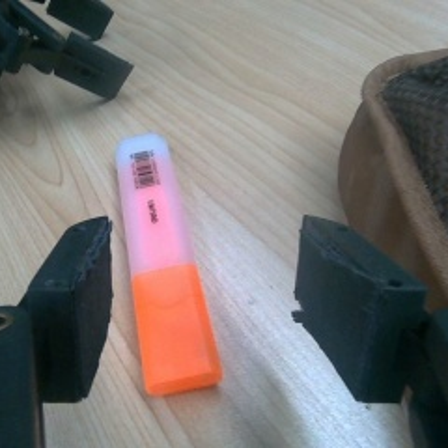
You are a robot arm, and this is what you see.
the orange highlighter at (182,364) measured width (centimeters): 2
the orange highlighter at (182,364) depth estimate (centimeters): 13
